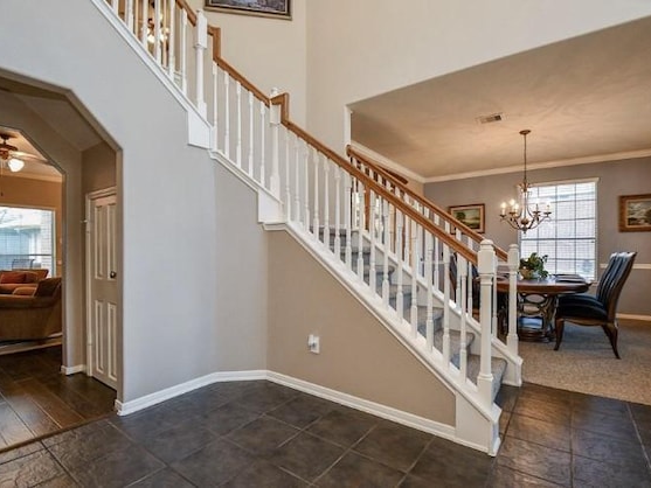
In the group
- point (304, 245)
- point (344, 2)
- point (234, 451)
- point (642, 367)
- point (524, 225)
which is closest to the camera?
point (234, 451)

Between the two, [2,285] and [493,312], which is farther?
[2,285]

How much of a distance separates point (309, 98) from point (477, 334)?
3281mm

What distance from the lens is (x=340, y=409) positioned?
2441mm

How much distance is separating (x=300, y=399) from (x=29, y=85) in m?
2.75

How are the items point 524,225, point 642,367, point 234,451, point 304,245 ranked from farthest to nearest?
point 524,225
point 642,367
point 304,245
point 234,451

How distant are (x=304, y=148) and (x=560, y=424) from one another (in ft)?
8.84

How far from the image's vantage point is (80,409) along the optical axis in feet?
8.02

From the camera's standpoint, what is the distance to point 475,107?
3.83 m

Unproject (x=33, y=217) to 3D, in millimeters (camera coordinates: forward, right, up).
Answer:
(6950, -6032, 543)

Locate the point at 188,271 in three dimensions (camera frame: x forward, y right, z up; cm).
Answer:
(273, -110, -22)

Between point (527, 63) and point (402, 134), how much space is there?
1.96m

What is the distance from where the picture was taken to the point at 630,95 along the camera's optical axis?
3467 mm

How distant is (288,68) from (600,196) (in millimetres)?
5483

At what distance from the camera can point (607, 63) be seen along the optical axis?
2.87 meters

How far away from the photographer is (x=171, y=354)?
2.62 metres

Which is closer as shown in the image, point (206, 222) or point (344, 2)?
point (206, 222)

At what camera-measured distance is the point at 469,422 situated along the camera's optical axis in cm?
198

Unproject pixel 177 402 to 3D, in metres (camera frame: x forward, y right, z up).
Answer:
(2.54, -1.11, -1.19)

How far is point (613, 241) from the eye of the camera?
5.64 meters

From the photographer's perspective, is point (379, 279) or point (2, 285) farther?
point (2, 285)

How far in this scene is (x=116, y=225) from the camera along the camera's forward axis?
2.65 meters

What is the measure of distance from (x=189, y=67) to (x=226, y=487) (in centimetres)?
399
